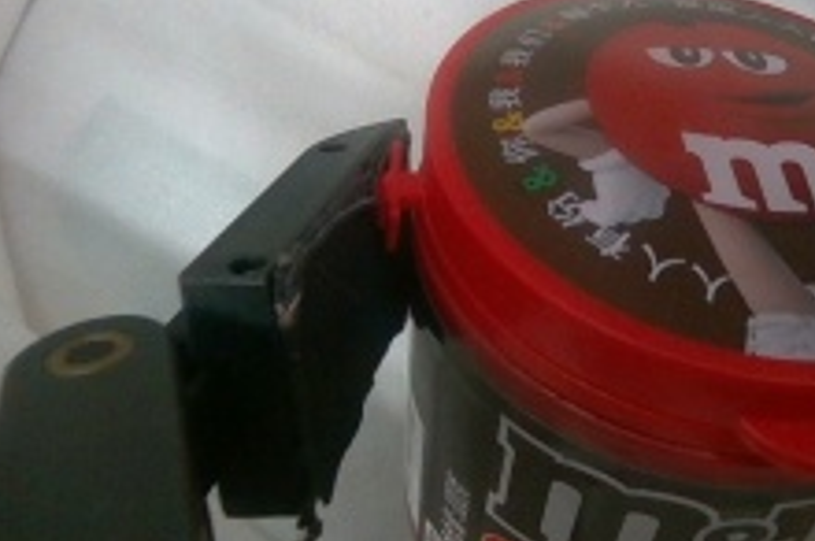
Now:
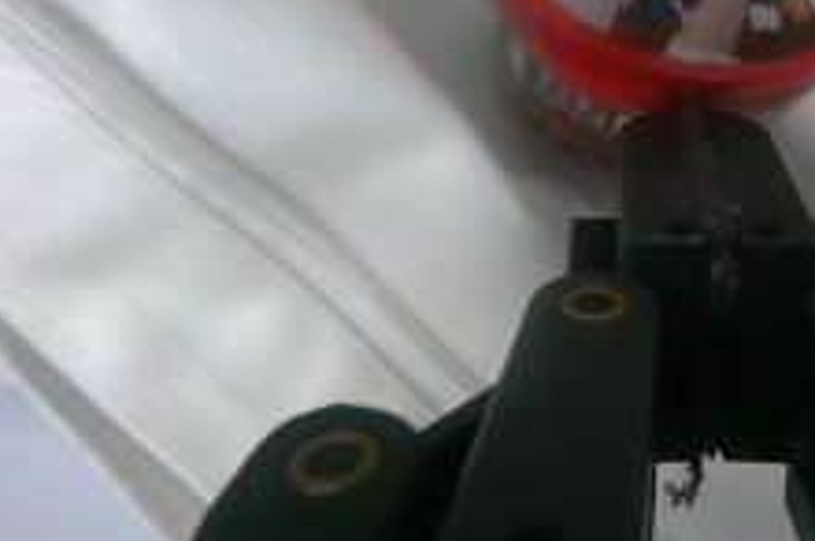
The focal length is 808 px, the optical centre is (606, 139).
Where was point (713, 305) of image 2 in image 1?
moved
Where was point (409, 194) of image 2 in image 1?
out of view
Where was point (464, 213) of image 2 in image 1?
out of view
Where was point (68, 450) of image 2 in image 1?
out of view
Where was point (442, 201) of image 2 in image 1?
out of view
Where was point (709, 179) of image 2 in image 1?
on the gripper
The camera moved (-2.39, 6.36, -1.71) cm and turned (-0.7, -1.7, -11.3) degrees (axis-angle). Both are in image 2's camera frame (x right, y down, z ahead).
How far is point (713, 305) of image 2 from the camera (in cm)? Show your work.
In image 1: it moved, so can't triangulate
Depth ≈ 7.7 cm
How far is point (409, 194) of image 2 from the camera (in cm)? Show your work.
In image 1: out of view, so can't triangulate
Depth ≈ 12.4 cm
